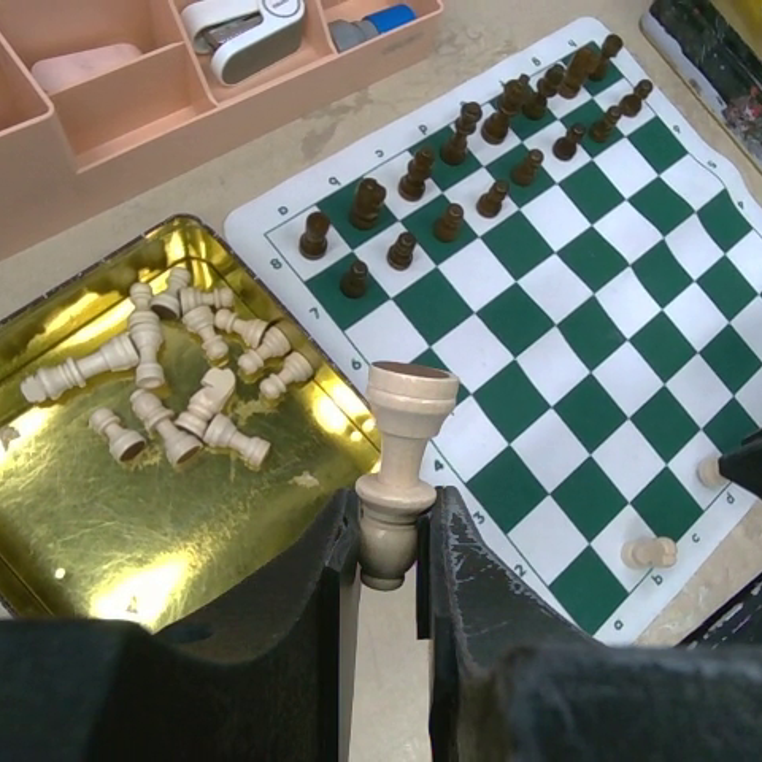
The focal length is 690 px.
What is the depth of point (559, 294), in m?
0.433
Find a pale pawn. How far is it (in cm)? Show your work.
Position in the image: (61, 377)
Edges: (24, 394), (134, 348)
Apparent size = √((134 - 24)² + (394 - 348)²) = 119 px
True size ≈ 5.4 cm
Depth = focal length × true size / apparent size = 690 × 5.4 / 119 = 31.3 cm
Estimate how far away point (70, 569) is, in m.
0.320
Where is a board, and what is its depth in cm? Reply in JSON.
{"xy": [627, 313], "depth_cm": 44.5}
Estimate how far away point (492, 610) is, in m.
0.083
